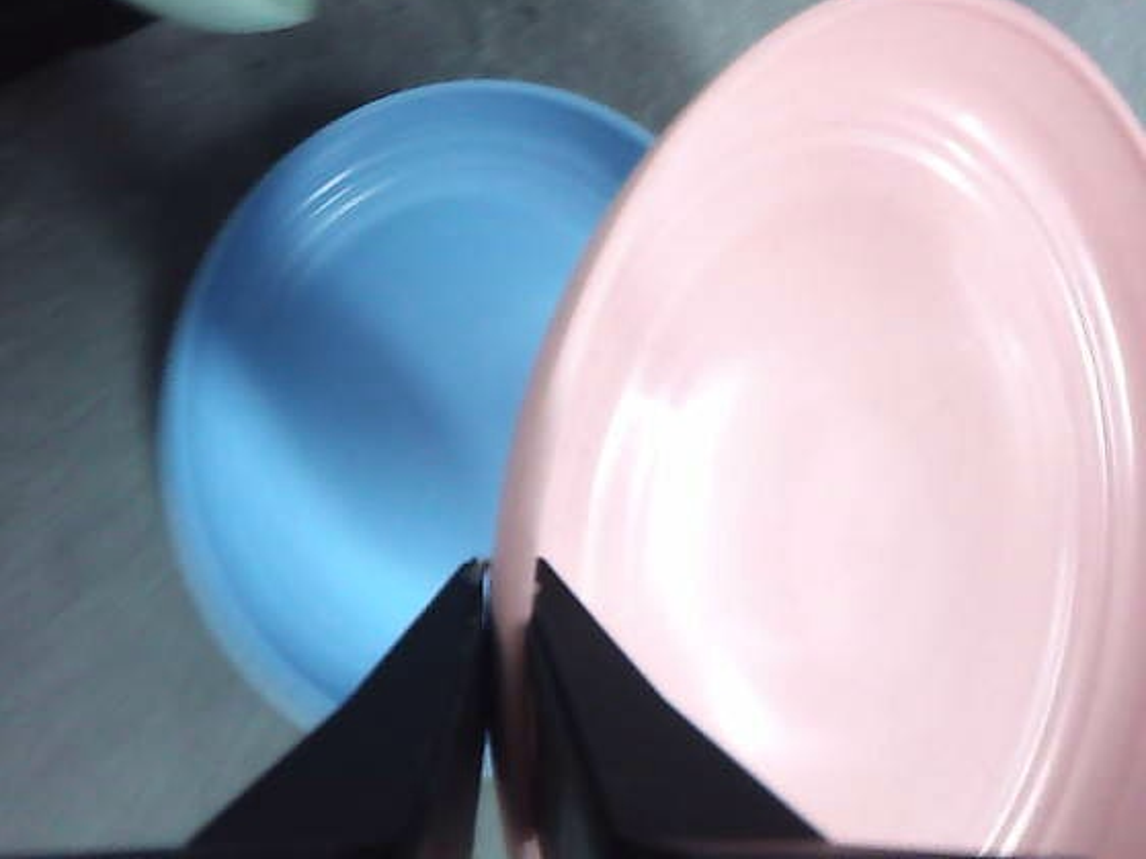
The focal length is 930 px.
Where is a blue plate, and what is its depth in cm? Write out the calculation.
Pixel: (370, 310)
Opposite edges: (243, 669), (472, 81)
Size in the image = sqrt((472 - 243)^2 + (669 - 81)^2) = 631 px
True size: about 18.9 cm
Depth = focal length * true size / size in the image = 930 * 18.9 / 631 = 27.9 cm
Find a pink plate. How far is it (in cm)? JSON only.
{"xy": [829, 464], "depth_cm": 18.1}
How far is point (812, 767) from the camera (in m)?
0.170
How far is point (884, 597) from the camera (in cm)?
18.7
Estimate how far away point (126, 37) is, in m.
0.269
